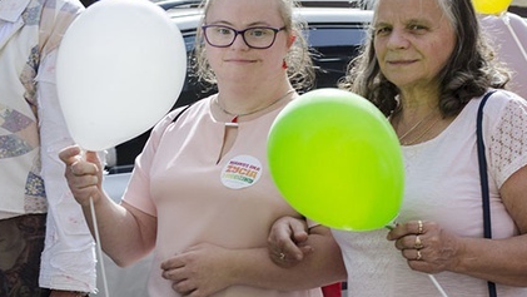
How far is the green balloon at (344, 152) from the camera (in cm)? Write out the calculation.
Opposite edges: (335, 88), (336, 230)
Physical size ~ 28.8 cm
Size in pixels = sqrt((336 - 335)**2 + (230 - 88)**2) = 142 px
Focal length ~ 1210 px
Depth = focal length * physical size / size in pixels = 1210 * 28.8 / 142 = 245.4 cm
